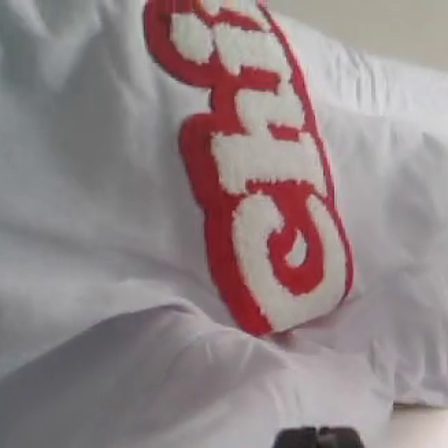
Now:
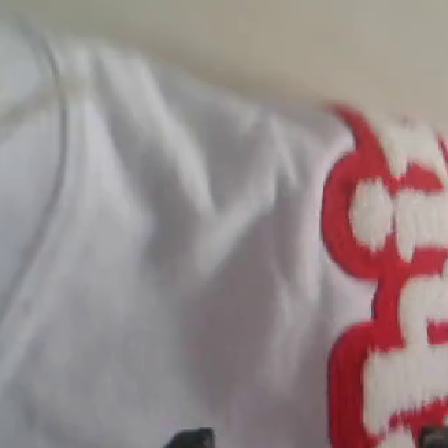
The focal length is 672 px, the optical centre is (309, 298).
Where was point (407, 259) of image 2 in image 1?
[235, 73]
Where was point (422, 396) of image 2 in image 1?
[275, 173]
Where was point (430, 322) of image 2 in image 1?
[271, 123]
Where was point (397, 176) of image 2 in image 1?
[212, 13]
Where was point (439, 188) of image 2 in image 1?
[257, 29]
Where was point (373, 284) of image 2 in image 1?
[206, 88]
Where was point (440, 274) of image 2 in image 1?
[274, 92]
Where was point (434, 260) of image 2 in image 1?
[266, 80]
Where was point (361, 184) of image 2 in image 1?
[175, 14]
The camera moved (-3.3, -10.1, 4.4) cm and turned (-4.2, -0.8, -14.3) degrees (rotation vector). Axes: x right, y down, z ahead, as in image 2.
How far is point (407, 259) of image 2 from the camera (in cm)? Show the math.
Same point in image 1: (235, 73)
Lens distortion: small
Corrected for the turn = (235, 73) rotated by (4.2, 0.8, 14.3) degrees = (308, 7)
Parallax in y = 7 - 259 = -252 px
Pixels from centre = 7 - 298 = -291 px
Depth = (focal length * move down - pixels from centre * move ahead) / parallax = (672 * (-10.1) - (-291) * 4.4) / (-252) = (-6787.2 - (-1280.4)) / (-252) = -5506.8 / (-252) = 21.9 cm
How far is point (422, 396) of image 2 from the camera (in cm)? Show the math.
Same point in image 1: (275, 173)
Lens distortion: small
Corrected for the turn = (275, 173) rotated by (4.2, 0.8, 14.3) degrees = (322, 118)
Parallax in y = 118 - 396 = -278 px
Pixels from centre = 118 - 298 = -180 px
Depth = (focal length * move down - pixels from centre * move ahead) / parallax = (672 * (-10.1) - (-180) * 4.4) / (-278) = (-6787.2 - (-792)) / (-278) = -5995.2 / (-278) = 21.6 cm
